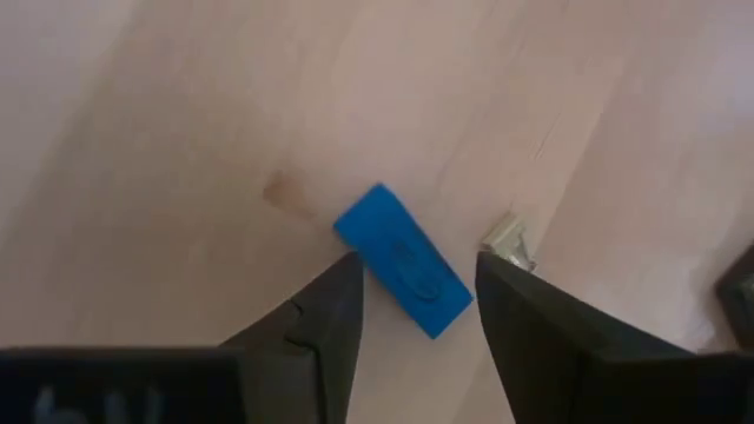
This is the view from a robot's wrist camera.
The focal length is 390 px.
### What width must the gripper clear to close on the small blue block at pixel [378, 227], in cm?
2.0

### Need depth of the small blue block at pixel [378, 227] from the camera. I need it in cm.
11.7

